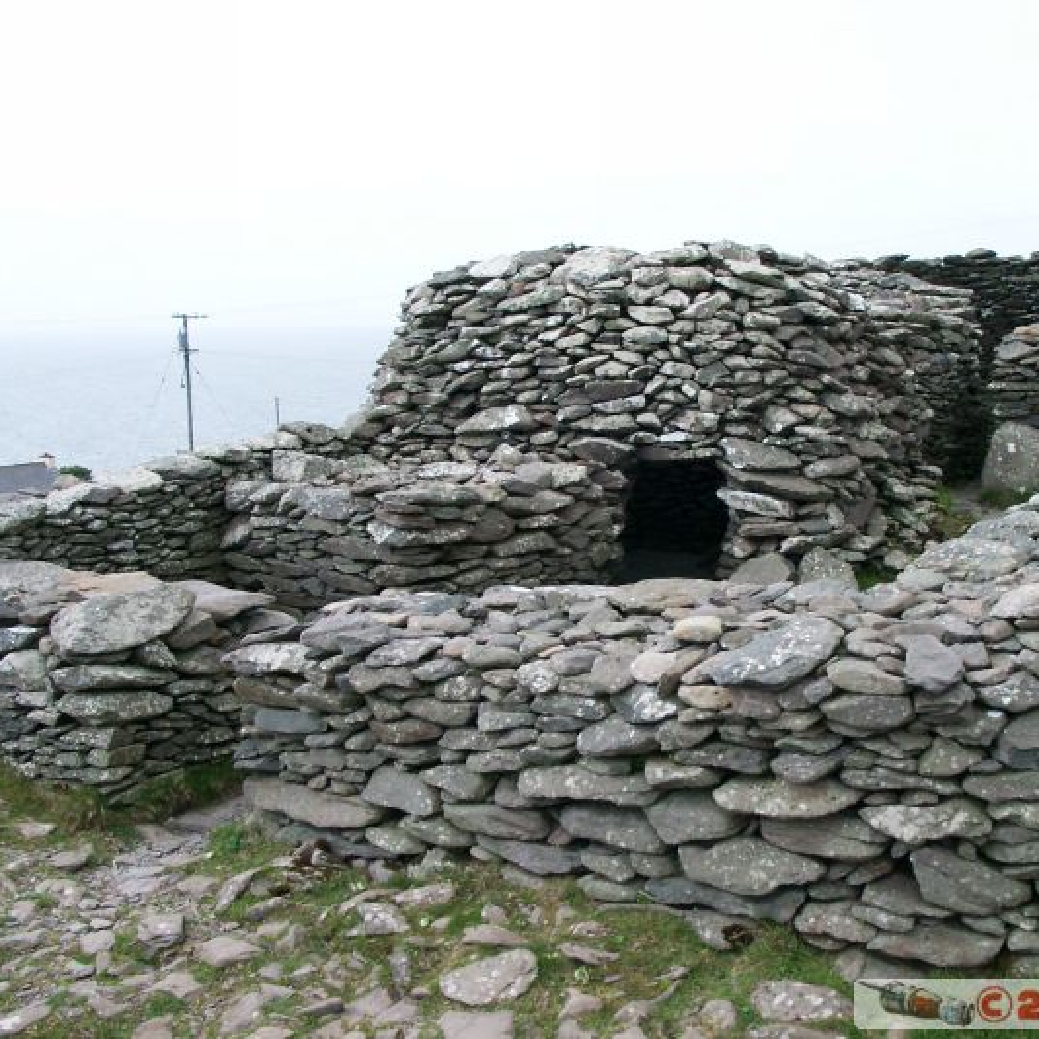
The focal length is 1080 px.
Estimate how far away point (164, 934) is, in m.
6.555
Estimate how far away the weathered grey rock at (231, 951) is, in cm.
634.0
